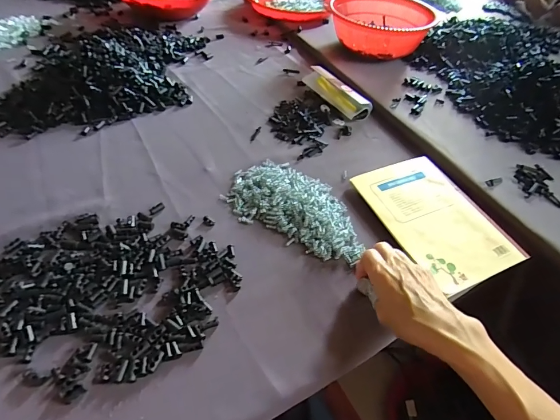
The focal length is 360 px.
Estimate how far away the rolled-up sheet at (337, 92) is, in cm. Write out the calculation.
Opposite edges: (308, 74), (367, 116)
Physical size ≈ 13.5 cm
Size in the image = sqrt((367 - 308)^2 + (116 - 74)^2) = 72 px
Depth = focal length * physical size / size in the image = 360 * 13.5 / 72 = 67.5 cm
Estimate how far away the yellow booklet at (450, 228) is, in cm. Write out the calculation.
Opposite edges: (350, 179), (529, 256)
Physical size ≈ 26.2 cm
Size in the image = sqrt((529 - 350)^2 + (256 - 179)^2) = 195 px
Depth = focal length * physical size / size in the image = 360 * 26.2 / 195 = 48.4 cm
